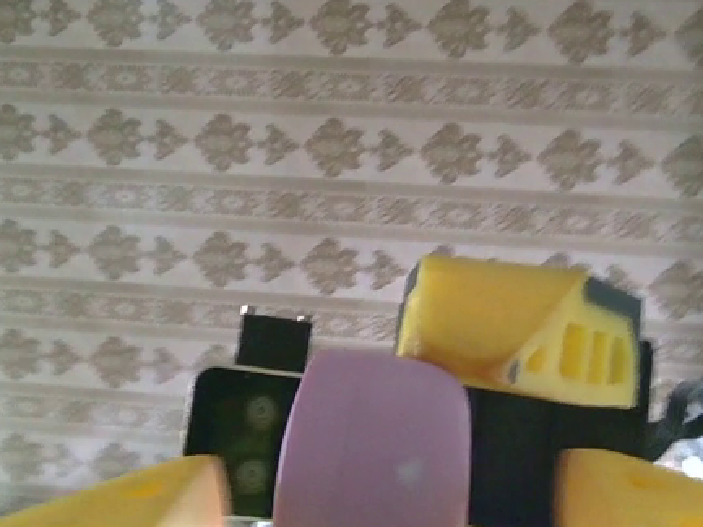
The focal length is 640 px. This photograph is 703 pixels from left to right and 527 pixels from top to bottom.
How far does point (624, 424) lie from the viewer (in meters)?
0.17

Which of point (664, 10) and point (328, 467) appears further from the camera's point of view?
point (664, 10)

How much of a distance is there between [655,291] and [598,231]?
3.75 inches

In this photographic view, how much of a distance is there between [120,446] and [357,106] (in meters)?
0.53

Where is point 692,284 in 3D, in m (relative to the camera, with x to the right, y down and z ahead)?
(0.388, 0.024, 0.700)

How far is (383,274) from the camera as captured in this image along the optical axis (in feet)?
2.48

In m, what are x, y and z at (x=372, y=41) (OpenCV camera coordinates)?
(0.024, -0.255, 0.717)

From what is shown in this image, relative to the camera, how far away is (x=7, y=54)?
782 mm

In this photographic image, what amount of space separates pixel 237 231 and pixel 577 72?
0.43 m

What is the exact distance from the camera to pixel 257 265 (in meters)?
0.78

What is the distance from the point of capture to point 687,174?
68.4cm

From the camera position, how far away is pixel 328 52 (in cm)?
72.6

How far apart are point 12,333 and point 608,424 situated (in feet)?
2.77

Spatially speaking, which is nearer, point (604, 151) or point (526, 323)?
point (526, 323)

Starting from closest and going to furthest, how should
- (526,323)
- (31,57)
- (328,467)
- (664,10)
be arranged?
1. (328,467)
2. (526,323)
3. (664,10)
4. (31,57)

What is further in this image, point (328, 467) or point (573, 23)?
point (573, 23)

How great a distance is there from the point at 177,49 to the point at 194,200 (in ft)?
0.59

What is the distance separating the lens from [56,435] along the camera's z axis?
0.85 metres

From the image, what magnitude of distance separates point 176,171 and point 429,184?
0.31 m

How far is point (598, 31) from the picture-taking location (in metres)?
0.68

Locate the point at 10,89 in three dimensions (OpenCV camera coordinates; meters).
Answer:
(-0.418, -0.214, 0.788)

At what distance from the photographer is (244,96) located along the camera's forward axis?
29.47 inches

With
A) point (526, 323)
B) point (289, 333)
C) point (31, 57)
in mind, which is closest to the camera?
point (526, 323)
